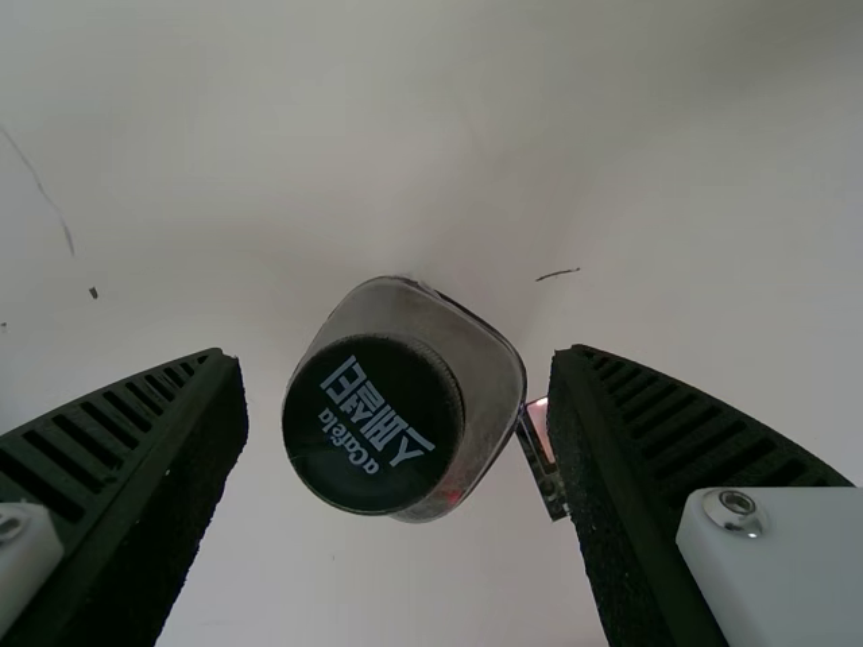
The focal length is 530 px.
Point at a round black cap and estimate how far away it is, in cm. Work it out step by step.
Pixel: (372, 417)
Endpoints: (282, 425), (463, 425)
Size in pixels = 463 - 282 = 181 px
True size ≈ 3.8 cm
Distance from the camera = focal length · true size / size in pixels = 530 · 3.8 / 181 = 11.1 cm
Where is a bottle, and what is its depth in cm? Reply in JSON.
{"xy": [406, 396], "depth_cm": 11.0}
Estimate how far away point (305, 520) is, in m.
0.279
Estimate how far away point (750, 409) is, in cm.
26.0
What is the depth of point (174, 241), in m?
0.291
